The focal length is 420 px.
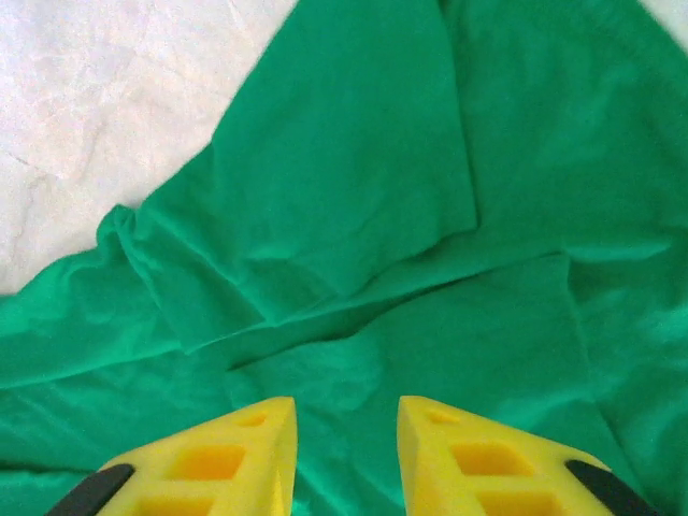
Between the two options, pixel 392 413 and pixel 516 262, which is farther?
pixel 392 413

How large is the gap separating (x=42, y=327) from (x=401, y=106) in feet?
0.813

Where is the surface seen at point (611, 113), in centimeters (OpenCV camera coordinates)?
(8.7, -4.7, 13.4)

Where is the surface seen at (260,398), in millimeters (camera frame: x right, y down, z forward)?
(-39, 69, 209)

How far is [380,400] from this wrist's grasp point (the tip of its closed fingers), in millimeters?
103

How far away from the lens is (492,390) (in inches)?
6.74

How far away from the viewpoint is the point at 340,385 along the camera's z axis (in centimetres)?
19.5

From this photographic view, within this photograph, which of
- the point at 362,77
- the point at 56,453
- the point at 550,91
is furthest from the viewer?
the point at 56,453

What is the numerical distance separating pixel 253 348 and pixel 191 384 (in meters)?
0.049

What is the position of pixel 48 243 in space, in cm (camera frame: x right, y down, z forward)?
(-17.0, -0.9, 24.5)

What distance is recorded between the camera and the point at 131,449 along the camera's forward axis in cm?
26.0

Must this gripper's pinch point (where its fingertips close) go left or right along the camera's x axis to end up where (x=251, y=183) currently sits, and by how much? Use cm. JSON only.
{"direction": "left", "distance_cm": 4.0}

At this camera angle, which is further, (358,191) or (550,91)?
(358,191)

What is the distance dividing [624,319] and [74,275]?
26.0 centimetres

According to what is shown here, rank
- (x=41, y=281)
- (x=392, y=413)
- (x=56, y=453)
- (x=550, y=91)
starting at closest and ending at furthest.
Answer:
(x=550, y=91) → (x=392, y=413) → (x=41, y=281) → (x=56, y=453)

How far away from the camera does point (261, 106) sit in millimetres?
175

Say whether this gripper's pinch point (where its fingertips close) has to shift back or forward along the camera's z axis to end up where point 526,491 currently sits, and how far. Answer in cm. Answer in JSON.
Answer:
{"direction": "back", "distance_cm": 3.6}

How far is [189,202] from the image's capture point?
19.3cm

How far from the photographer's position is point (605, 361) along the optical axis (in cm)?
15.4

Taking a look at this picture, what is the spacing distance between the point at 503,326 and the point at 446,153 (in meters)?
0.070

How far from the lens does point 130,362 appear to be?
241 millimetres

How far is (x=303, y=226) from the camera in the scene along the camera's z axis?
7.20 inches

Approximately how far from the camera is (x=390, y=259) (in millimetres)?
172

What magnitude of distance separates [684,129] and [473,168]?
0.063m

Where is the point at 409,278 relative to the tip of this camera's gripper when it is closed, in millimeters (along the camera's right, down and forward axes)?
(27, -27, 78)

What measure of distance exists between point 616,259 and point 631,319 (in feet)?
0.075
